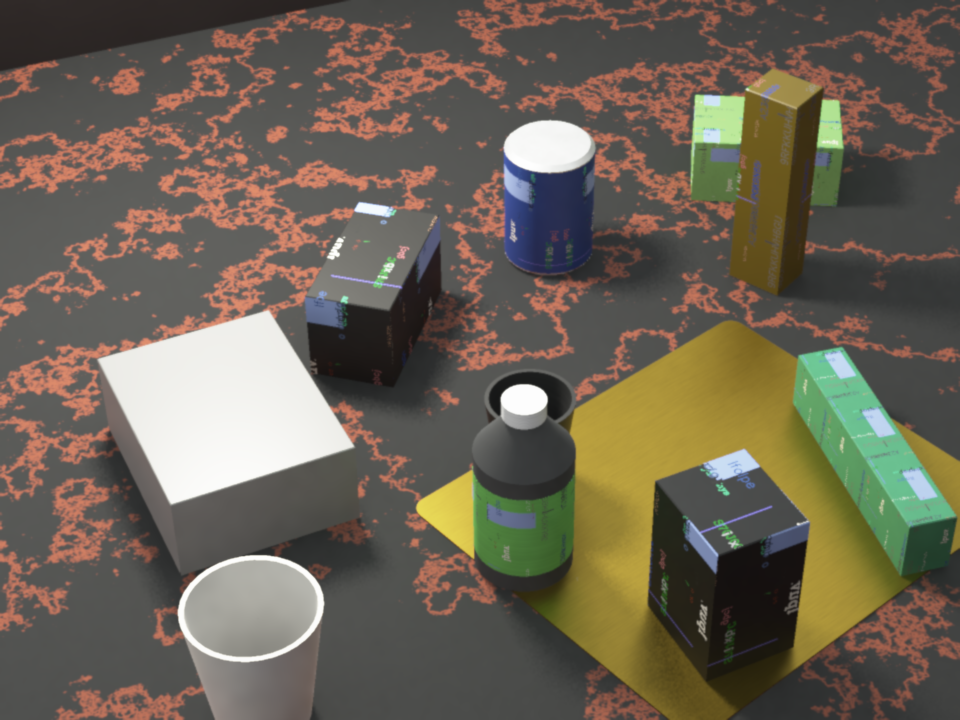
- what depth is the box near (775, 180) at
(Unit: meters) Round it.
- 1.5 m
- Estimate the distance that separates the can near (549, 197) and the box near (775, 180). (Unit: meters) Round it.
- 0.2 m
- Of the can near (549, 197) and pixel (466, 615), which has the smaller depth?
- pixel (466, 615)
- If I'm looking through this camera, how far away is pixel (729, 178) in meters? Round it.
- 1.7 m
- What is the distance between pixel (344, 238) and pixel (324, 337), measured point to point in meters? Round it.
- 0.1 m
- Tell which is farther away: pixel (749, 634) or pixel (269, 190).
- pixel (269, 190)
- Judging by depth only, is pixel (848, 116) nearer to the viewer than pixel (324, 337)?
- no
